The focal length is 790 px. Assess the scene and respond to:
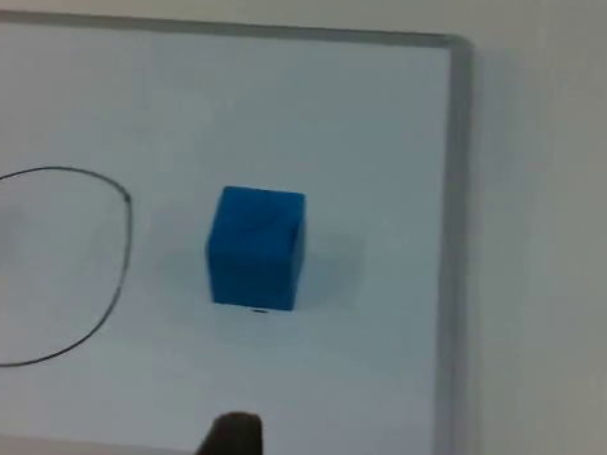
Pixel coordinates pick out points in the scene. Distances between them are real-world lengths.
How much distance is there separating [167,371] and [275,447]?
76mm

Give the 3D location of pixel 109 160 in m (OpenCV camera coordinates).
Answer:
(-0.134, -0.046, 0.546)

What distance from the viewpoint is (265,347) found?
437 mm

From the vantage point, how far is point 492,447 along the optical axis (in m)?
0.398

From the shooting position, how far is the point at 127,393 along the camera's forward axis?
1.377 feet

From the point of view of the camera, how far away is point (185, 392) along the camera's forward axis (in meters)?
0.419

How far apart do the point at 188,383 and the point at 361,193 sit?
0.174 m

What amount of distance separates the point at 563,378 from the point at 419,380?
0.253ft

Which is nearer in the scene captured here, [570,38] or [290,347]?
[290,347]

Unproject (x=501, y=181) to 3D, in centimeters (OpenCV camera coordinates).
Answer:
(13.1, -3.0, 52.6)

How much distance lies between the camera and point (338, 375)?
0.423 m

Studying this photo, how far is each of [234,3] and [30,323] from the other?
13.82 inches

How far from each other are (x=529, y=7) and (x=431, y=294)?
32.0 cm

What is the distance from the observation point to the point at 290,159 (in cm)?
54.1

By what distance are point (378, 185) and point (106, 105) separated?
0.704ft

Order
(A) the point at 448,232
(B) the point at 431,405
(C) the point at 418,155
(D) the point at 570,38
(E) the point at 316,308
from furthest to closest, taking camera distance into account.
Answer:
(D) the point at 570,38 > (C) the point at 418,155 > (A) the point at 448,232 > (E) the point at 316,308 > (B) the point at 431,405

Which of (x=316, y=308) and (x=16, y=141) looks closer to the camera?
(x=316, y=308)

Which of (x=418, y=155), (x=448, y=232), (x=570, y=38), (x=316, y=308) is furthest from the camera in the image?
(x=570, y=38)

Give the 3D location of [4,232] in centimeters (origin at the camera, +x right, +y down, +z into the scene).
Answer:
(-19.0, 0.3, 50.2)

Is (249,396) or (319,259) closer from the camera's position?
(249,396)

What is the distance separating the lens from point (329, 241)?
489mm

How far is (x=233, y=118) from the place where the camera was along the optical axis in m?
0.572

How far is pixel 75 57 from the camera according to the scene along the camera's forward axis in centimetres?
62.9
